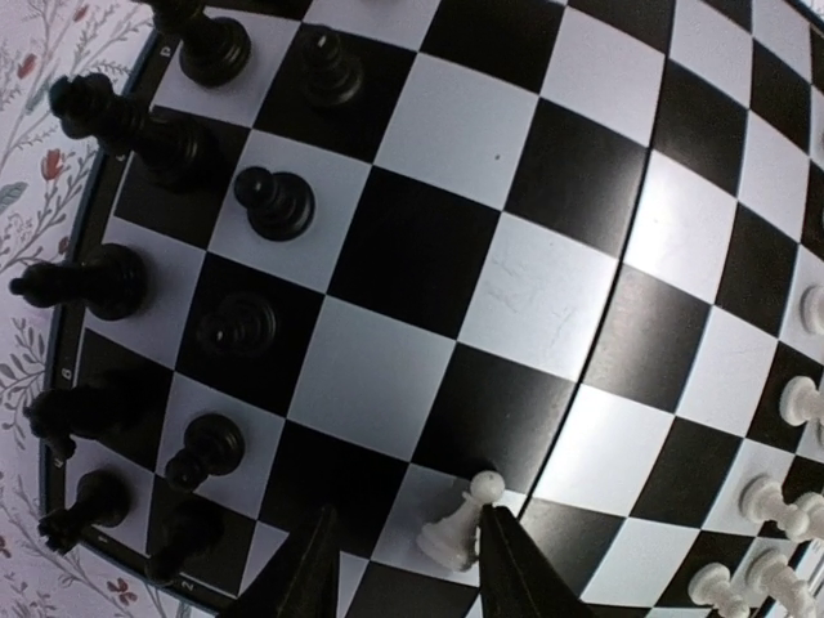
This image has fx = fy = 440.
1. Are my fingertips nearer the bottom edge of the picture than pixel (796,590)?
No.
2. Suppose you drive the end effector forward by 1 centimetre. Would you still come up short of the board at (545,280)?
Yes.
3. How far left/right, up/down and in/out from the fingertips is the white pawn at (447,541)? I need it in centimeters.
Right 0.9 centimetres; down 0.5 centimetres; back 0.2 centimetres.
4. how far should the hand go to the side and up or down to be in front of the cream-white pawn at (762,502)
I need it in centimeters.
Right 11.0 centimetres; down 1.0 centimetres.
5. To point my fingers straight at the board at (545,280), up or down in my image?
Up.
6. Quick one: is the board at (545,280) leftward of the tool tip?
No.
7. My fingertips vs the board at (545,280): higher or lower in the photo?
Lower.
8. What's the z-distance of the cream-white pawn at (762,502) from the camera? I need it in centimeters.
9.6 centimetres.
